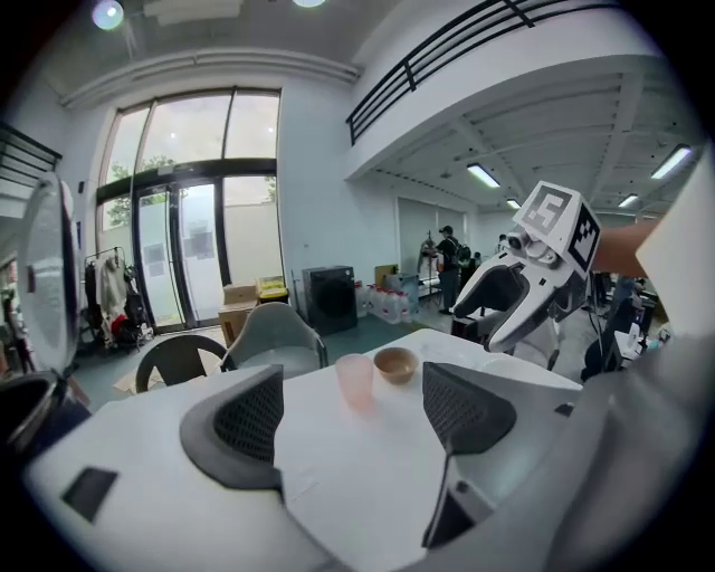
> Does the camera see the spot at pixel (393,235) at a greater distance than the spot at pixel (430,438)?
Yes.
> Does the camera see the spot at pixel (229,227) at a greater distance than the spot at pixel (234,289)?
Yes.
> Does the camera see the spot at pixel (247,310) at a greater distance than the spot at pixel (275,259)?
No.
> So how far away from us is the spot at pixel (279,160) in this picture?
3.97 meters.
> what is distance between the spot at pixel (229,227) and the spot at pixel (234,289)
1.92 meters.
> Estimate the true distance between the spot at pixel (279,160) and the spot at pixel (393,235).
4.45 meters.
